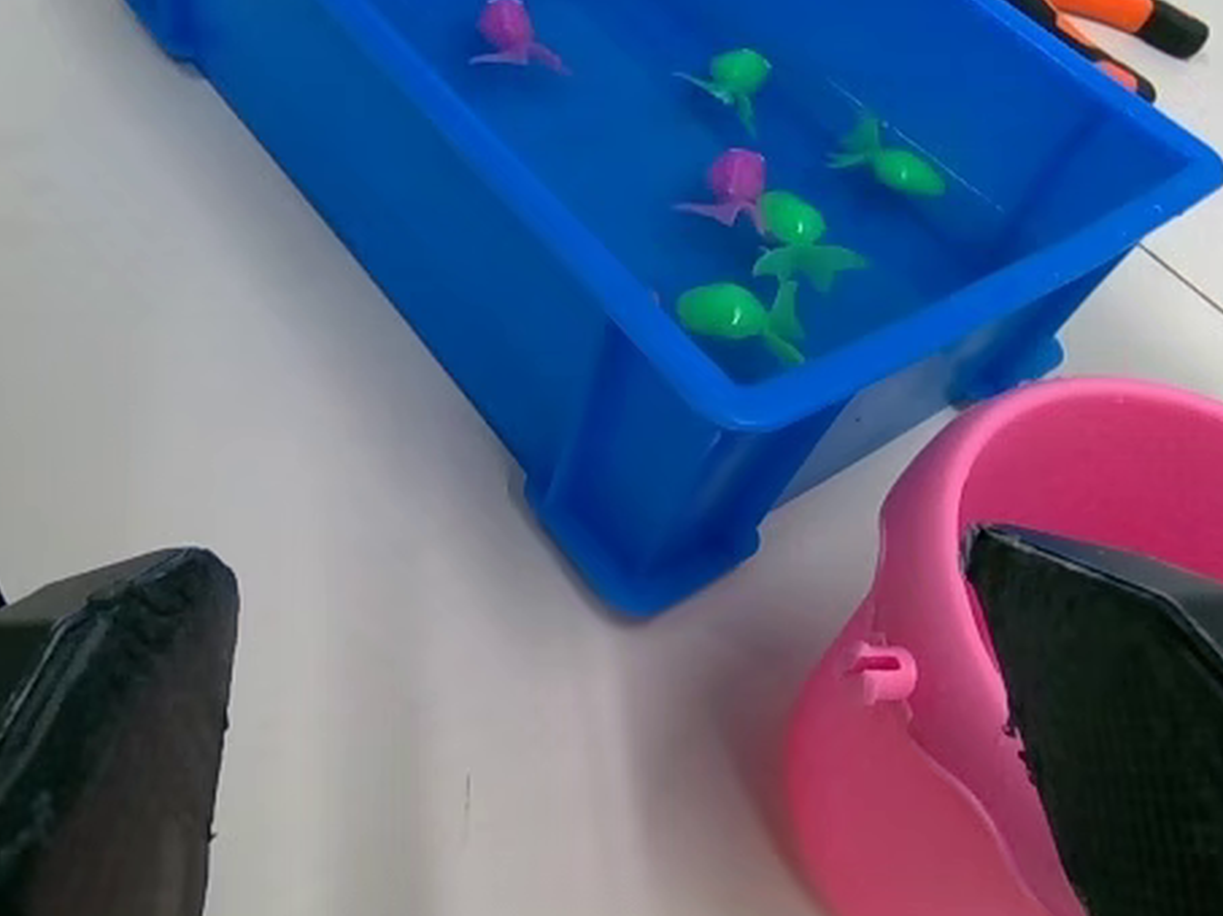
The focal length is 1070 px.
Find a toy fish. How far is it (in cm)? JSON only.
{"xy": [714, 309], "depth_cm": 30.5}
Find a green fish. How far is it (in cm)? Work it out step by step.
Location: (900, 168)
Opposite edges: (848, 137), (922, 196)
Span in the image = √((922 − 848)² + (196 − 137)²) = 95 px
Real span ≈ 3.3 cm
Distance = focal length × real span ÷ span in the image = 1070 × 3.3 ÷ 95 = 37.2 cm
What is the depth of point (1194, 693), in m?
0.07
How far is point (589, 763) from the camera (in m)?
0.24
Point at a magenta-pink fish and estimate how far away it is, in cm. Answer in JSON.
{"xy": [738, 174], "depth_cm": 33.6}
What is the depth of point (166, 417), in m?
0.28
